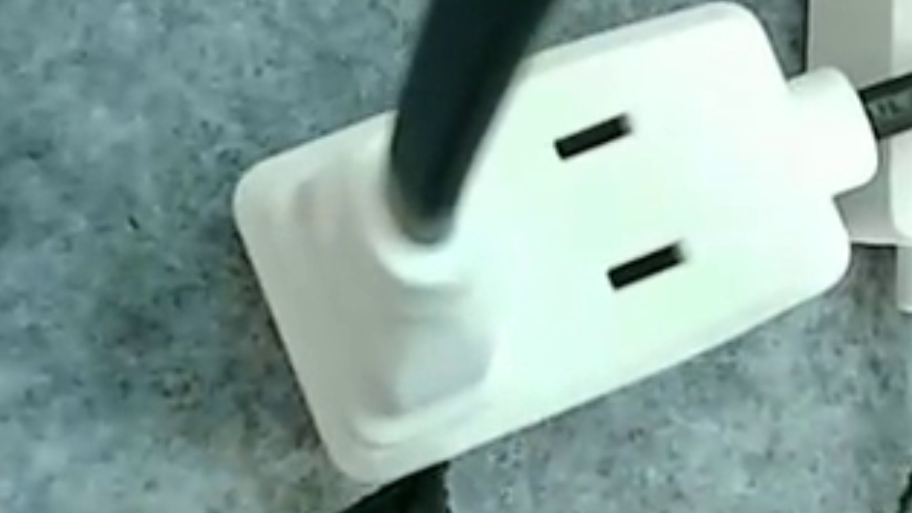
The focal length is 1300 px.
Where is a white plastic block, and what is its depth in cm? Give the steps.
Pixel: (649, 213)
Edges: (284, 338), (861, 110)
Apparent span = √((861 − 284)² + (338 − 110)²) = 620 px
Real span ≈ 5.7 cm
Depth = focal length × real span ÷ apparent span = 1300 × 5.7 ÷ 620 = 12.0 cm
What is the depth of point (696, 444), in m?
0.144
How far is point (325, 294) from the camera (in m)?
0.107
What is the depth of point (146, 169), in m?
0.124
